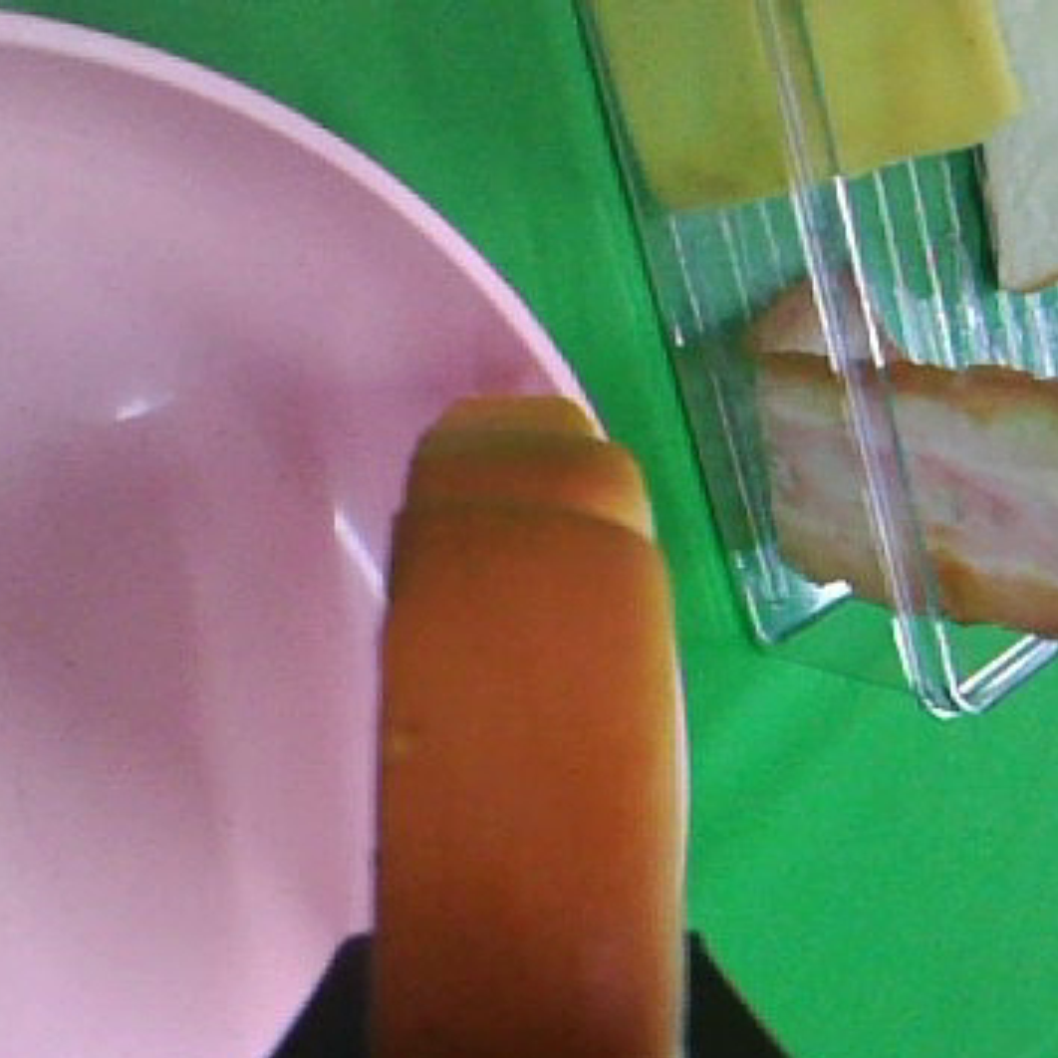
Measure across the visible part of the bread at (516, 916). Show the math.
Real size ≈ 1.7 cm
Edge pixels: (378, 916), (679, 916)
Size in the image = 679 - 378 = 301 px
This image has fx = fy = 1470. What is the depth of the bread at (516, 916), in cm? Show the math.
Depth = focal length × real size / size in the image = 1470 × 1.7 / 301 = 8.3 cm
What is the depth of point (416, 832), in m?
0.082
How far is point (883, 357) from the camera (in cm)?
23.5
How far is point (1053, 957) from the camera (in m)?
0.365
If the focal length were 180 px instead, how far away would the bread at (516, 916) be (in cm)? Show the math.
Depth = focal length × real size / size in the image = 180 × 1.7 / 301 = 1.0 cm
